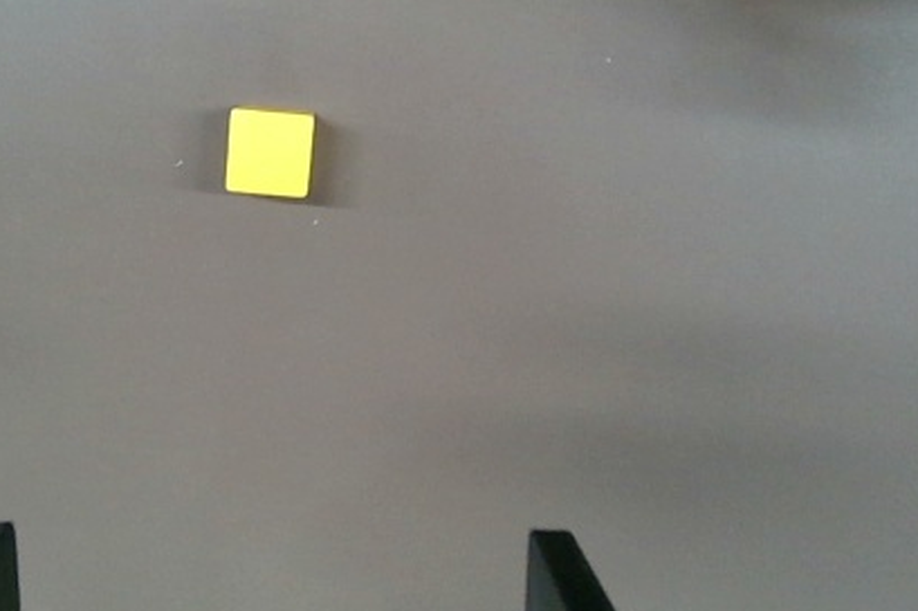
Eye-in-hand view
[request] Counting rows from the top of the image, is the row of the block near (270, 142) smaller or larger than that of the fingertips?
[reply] smaller
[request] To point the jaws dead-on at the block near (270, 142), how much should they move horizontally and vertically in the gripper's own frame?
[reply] left by 26mm / up by 73mm
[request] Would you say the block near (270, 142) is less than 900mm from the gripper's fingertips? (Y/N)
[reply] Y
